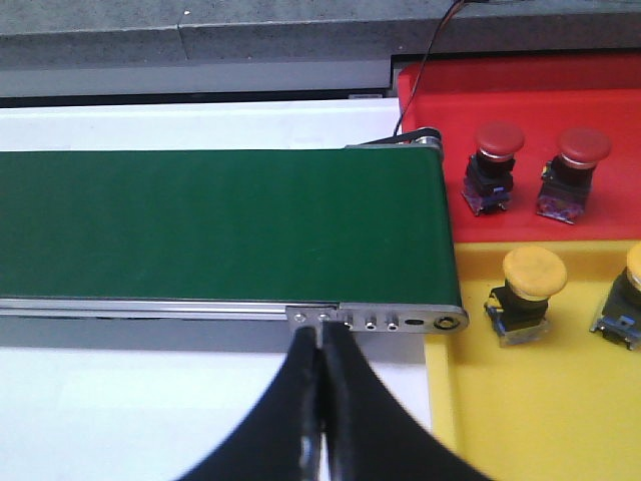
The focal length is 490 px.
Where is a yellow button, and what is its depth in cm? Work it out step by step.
Pixel: (535, 271)
Endpoints: (508, 284), (560, 258)
Span in the image = √((560 − 508)² + (284 − 258)²) = 58 px
Real span ≈ 3.7 cm
Distance = focal length × real span / span in the image = 490 × 3.7 / 58 = 31.3 cm
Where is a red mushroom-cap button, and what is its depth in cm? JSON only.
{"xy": [582, 144], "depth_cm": 37.3}
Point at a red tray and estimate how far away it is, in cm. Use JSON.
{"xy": [548, 94], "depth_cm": 54.1}
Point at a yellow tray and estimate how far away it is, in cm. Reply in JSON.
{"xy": [546, 410], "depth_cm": 32.4}
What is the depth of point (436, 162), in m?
0.39
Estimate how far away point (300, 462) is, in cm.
6.4
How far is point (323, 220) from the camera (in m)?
0.36
